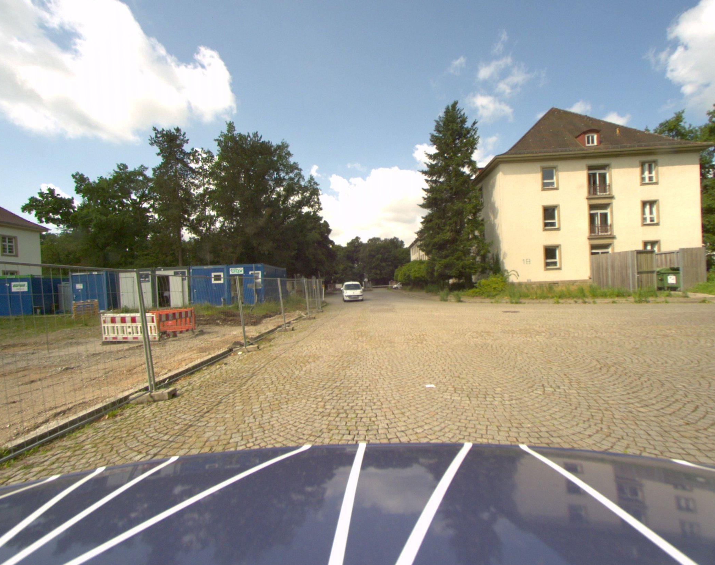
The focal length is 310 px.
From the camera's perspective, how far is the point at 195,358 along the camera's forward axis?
910 centimetres

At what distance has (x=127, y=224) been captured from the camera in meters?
50.7

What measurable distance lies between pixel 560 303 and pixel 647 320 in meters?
7.98

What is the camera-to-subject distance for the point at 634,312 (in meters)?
12.1

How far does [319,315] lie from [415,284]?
139 feet

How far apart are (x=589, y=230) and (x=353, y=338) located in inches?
1081

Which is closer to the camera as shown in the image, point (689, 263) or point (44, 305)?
point (689, 263)

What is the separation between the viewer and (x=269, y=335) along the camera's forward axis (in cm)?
1114

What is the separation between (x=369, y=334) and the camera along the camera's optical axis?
9.97 meters

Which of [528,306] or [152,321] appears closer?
[152,321]

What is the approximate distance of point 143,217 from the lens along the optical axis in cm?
5427

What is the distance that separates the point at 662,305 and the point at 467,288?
15641 mm

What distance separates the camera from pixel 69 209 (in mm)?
57851

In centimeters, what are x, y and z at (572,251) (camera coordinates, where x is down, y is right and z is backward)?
(-274, 1890, -2704)

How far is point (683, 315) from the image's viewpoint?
34.9 ft

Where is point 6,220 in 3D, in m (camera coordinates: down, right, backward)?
(-6.50, -36.82, -33.68)

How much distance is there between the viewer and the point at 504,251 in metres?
27.6

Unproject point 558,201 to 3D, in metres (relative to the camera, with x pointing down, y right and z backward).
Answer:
(-7.03, 17.59, -27.08)

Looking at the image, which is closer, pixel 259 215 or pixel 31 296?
pixel 31 296

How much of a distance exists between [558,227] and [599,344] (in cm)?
2376

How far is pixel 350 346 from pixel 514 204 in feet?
81.9

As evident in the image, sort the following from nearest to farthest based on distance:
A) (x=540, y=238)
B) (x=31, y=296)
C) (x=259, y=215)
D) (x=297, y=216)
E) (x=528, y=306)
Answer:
(x=528, y=306)
(x=31, y=296)
(x=540, y=238)
(x=259, y=215)
(x=297, y=216)

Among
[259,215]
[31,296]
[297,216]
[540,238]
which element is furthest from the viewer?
[297,216]
